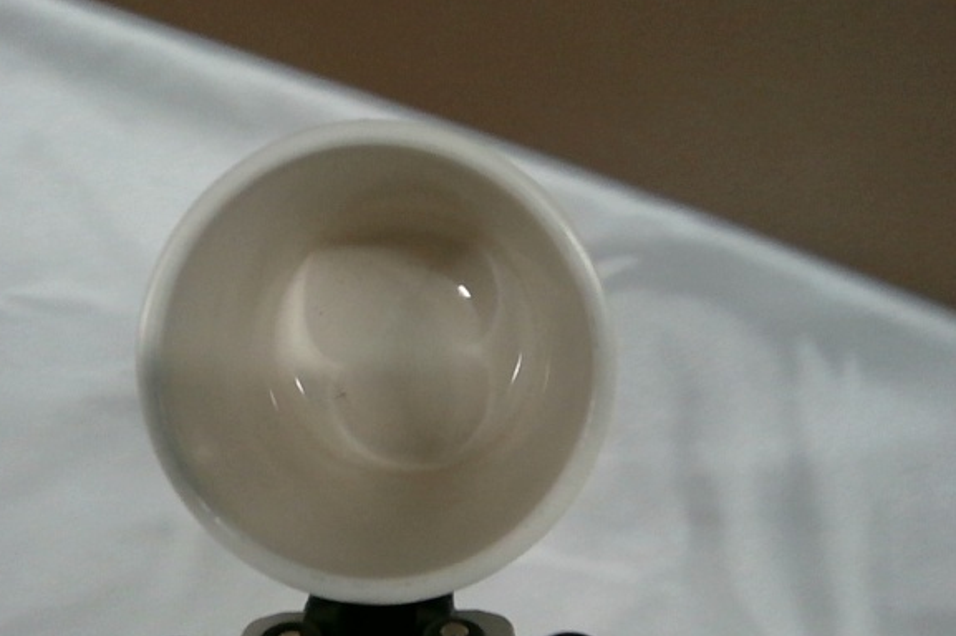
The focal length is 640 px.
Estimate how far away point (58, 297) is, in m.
0.29
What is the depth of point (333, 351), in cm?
19.2
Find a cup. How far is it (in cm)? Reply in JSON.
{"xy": [376, 351], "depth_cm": 19.3}
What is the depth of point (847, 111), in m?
0.28
